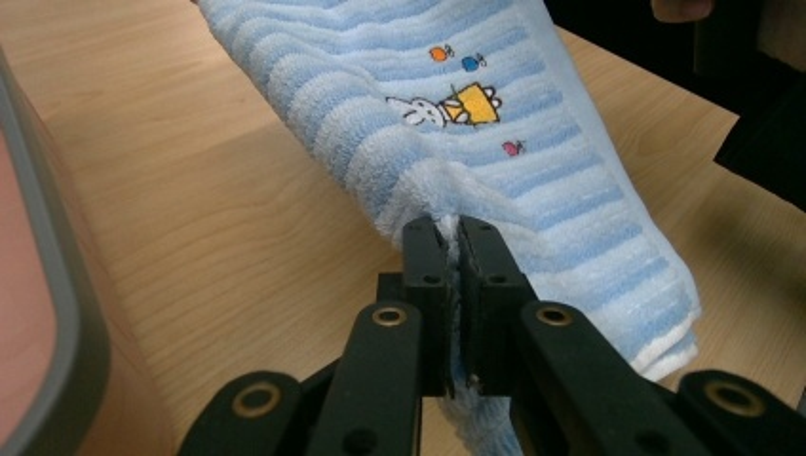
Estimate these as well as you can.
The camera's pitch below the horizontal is 51°.
